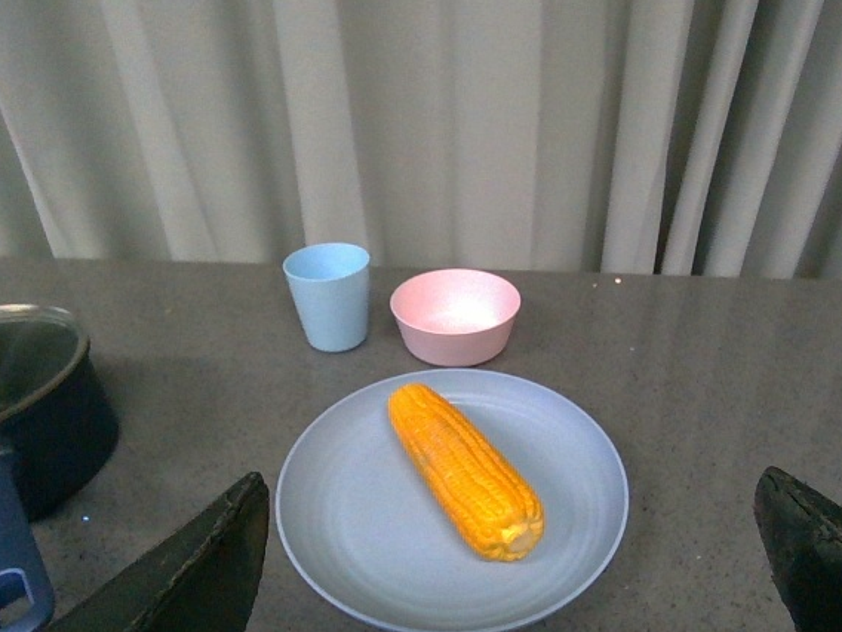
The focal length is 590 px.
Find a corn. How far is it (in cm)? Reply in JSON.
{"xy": [464, 469], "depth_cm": 36.1}
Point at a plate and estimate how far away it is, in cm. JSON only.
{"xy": [357, 539], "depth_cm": 37.3}
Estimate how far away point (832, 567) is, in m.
0.081
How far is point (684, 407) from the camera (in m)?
0.492
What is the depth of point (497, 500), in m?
0.341
